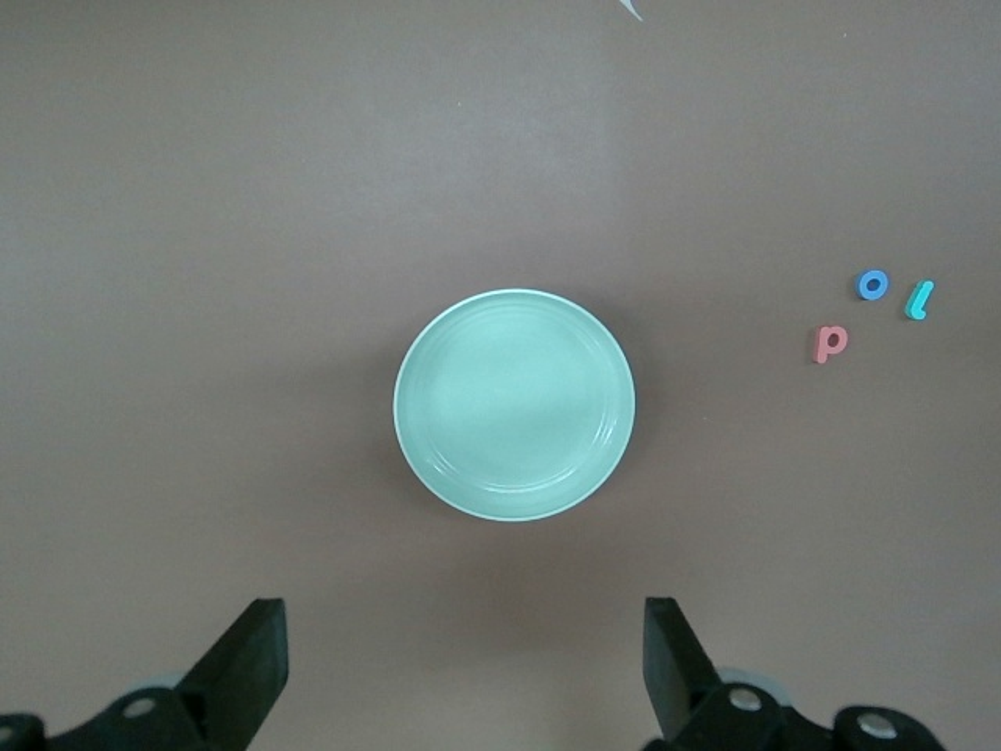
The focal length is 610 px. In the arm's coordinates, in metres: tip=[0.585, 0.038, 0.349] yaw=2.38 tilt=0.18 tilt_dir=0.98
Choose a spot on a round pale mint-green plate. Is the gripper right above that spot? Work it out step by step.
Round pale mint-green plate: at (516, 398)
Going straight down, the gripper lands at: (478, 344)
Offset right in the picture ≈ 0.031 m
Offset up in the picture ≈ -0.047 m
Picture right, in the arm's axes = (cos(yaw), sin(yaw)) = (cos(2.38), sin(2.38)) = (-0.724, 0.690)
Picture up, in the arm's axes = (-sin(yaw), cos(yaw)) = (-0.690, -0.724)
Move = offset right × picture right + offset up × picture up = 0.031 × (-0.724, 0.690) + (-0.047) × (-0.690, -0.724) = (0.010, 0.055) m
Target = tip + move = (0.585, 0.038) + (0.010, 0.055) = (0.595, 0.093) m
Distance to move = √(0.010² + 0.055²) = 0.056 m
Lined up (within 0.02 m)? 0.056 ≥ 0.02, so no
